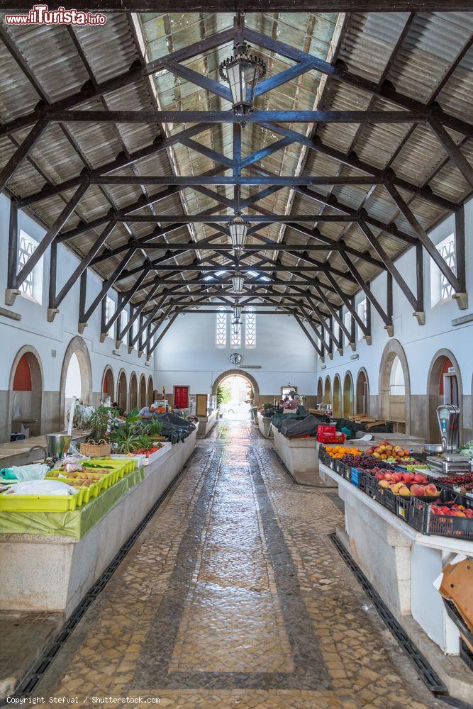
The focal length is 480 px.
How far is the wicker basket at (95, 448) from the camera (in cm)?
557.0
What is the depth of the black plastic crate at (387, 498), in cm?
350.8
